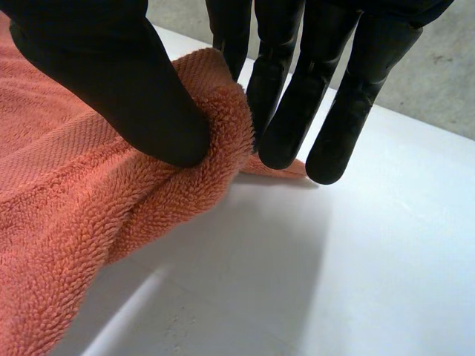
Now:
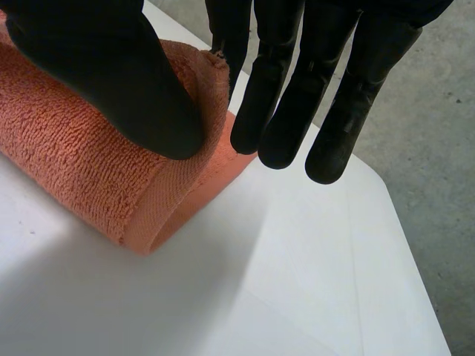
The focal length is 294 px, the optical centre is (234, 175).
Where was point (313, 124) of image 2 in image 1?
[423, 122]
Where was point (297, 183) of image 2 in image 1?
[472, 225]
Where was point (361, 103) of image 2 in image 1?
on the gripper
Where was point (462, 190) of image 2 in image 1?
out of view
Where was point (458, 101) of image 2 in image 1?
out of view
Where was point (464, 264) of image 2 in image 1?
out of view
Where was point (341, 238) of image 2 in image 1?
out of view
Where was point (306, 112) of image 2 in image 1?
on the gripper
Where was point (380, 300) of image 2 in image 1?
out of view
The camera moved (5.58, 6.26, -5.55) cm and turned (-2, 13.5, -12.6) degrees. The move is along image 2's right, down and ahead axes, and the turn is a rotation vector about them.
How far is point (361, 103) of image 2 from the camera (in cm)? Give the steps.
In image 1: it moves with the camera, so can't triangulate
Depth by eye ≈ 11.3 cm
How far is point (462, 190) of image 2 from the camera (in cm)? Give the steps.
In image 1: out of view, so can't triangulate
Depth by eye ≈ 64.2 cm
